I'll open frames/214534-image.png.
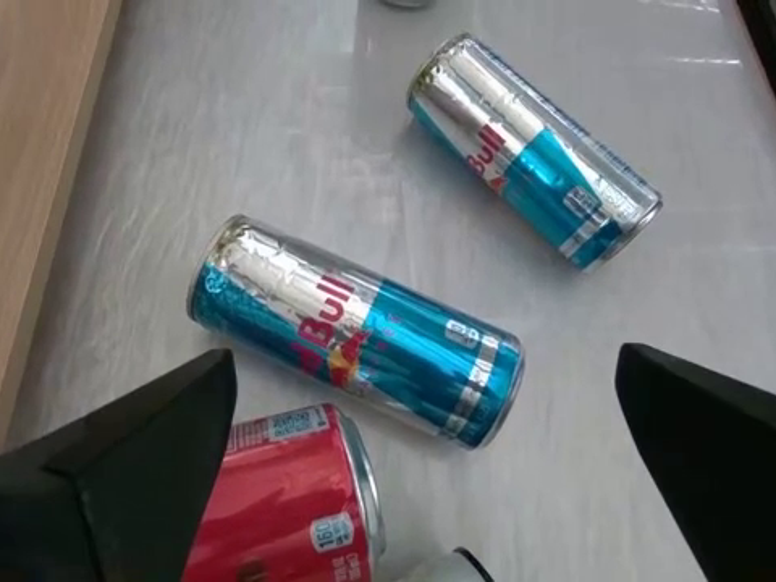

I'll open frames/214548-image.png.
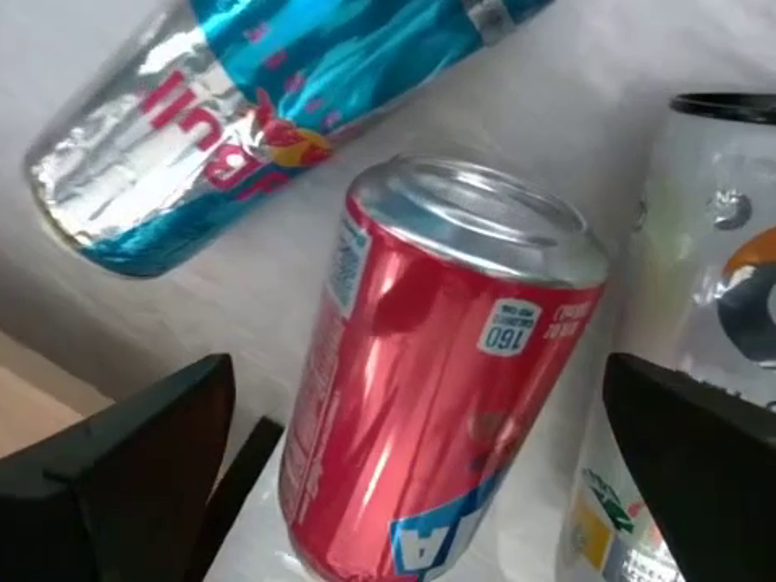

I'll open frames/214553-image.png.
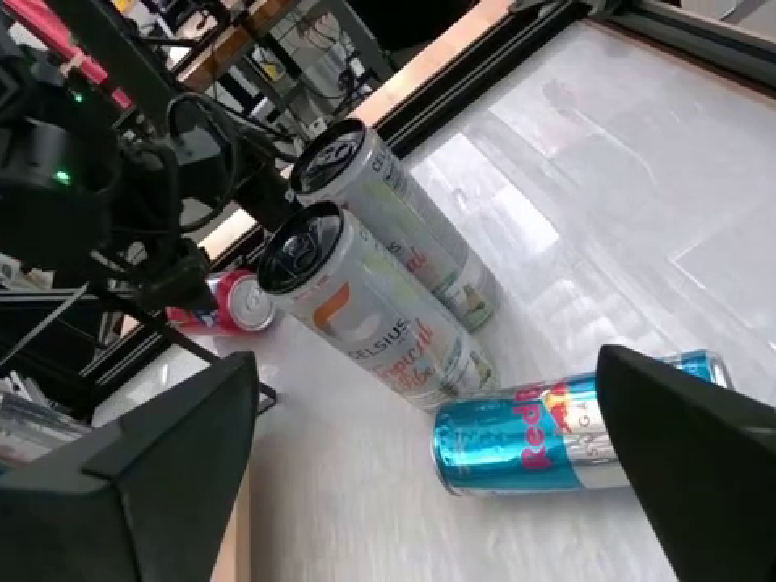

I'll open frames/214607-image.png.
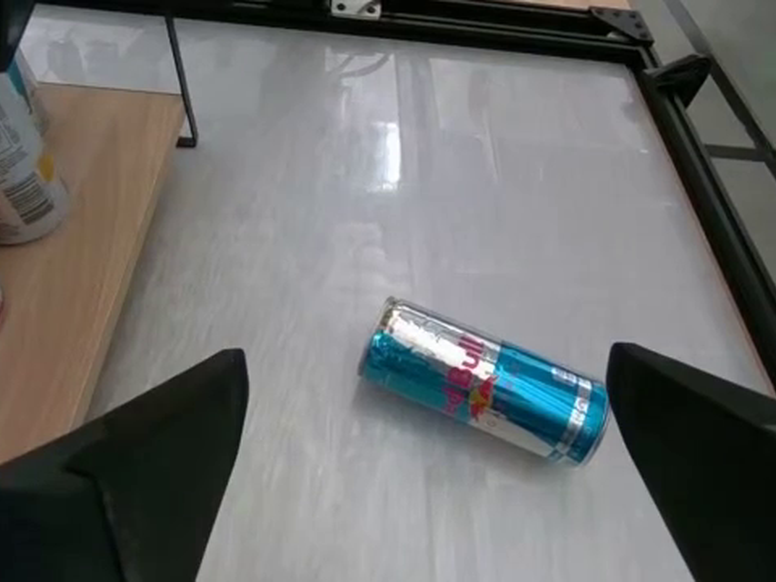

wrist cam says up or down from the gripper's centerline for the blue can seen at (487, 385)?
Down.

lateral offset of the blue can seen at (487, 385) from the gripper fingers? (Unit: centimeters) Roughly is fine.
Right 5 cm.

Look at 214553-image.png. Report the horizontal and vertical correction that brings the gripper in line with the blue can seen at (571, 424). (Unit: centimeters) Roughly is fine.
Right 8 cm; down 8 cm.

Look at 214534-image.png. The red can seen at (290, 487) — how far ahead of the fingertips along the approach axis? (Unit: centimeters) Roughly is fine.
About 4 cm.

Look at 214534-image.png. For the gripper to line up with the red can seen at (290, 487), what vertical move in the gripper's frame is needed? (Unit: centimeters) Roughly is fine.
Down 6 cm.

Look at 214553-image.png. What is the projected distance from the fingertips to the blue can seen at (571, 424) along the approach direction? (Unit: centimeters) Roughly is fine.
About 10 cm.

